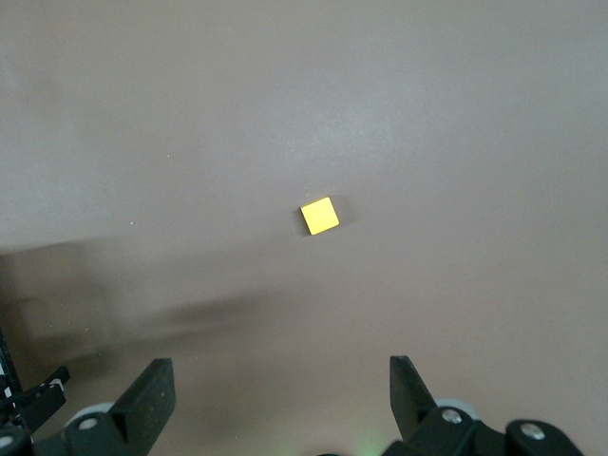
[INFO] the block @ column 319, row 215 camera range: 0.653 m
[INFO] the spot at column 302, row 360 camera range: 0.700 m
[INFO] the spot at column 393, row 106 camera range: 0.646 m
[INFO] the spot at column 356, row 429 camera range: 0.721 m
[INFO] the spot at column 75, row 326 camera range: 0.678 m
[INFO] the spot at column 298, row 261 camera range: 0.676 m
